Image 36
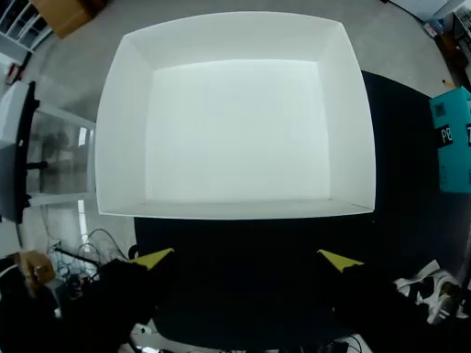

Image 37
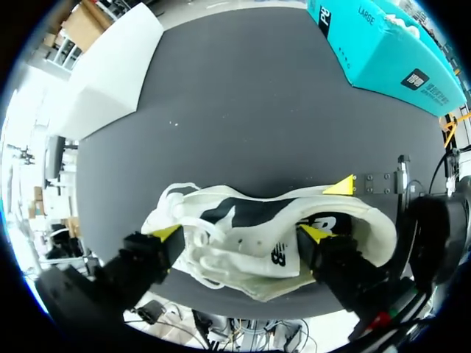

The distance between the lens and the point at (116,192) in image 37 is 10.0 inches.
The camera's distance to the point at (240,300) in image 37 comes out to 7.5 inches.
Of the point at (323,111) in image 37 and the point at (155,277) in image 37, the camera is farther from the point at (323,111) in image 37.
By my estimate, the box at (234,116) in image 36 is 13.9 inches from the camera.
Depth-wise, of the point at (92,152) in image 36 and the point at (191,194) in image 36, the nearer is the point at (191,194) in image 36.
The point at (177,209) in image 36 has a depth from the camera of 10.7 inches.
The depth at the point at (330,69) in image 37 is 7.4 inches.
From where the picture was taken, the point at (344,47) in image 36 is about 8.7 inches away.
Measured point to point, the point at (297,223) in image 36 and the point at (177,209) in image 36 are 8.6 inches apart.
